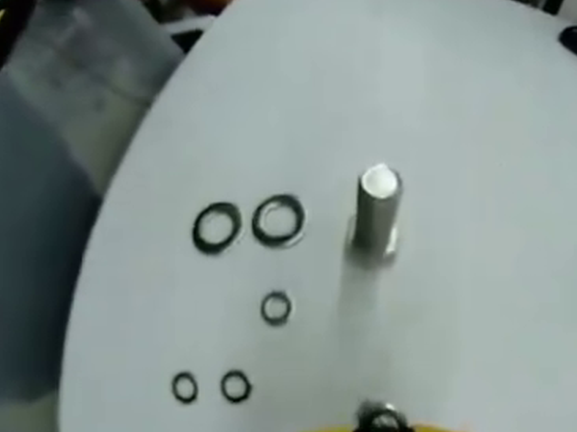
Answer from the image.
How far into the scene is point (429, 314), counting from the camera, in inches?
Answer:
6 inches
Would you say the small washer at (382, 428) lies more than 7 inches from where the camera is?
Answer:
no
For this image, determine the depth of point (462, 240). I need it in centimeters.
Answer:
18 centimeters
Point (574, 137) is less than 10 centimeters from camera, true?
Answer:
no
